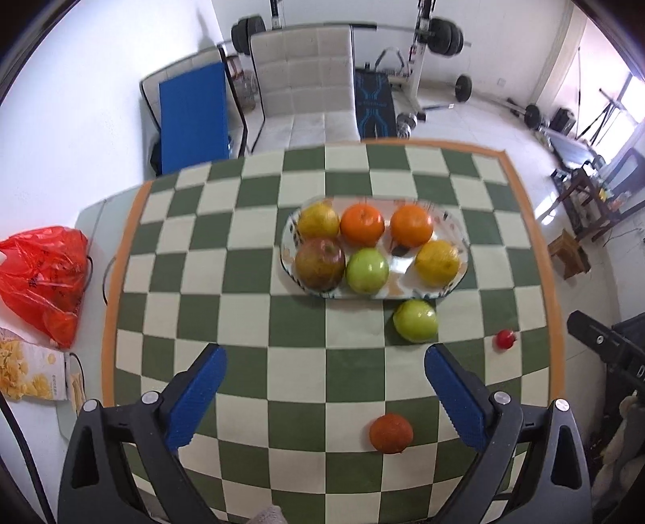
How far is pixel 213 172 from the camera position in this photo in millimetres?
438

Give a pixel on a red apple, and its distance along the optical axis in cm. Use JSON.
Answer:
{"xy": [320, 264], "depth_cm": 28.9}

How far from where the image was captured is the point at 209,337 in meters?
0.331

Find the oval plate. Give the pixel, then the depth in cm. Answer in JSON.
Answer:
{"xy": [453, 225], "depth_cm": 34.1}

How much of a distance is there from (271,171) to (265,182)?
29 mm

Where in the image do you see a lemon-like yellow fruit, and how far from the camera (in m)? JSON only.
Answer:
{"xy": [437, 262], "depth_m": 0.283}

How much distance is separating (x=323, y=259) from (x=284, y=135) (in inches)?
31.78

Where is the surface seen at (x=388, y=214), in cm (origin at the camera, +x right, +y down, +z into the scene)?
(9.8, -9.0, 36.4)

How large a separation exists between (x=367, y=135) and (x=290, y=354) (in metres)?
1.325

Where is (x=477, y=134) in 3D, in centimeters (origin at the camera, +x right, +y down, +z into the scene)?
(119.8, -108.5, 142.8)

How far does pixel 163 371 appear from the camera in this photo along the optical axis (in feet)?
1.031

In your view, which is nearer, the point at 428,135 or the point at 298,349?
the point at 298,349

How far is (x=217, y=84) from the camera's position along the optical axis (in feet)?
2.150

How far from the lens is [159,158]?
813 millimetres

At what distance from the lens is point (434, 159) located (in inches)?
16.50

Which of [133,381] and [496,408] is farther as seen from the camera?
[133,381]

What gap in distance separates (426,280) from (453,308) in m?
0.074

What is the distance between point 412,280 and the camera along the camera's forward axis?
0.333m

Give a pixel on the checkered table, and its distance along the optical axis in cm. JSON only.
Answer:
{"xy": [250, 277], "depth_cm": 35.8}

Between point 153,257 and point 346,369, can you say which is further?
point 153,257

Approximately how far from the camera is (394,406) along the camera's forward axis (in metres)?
0.287
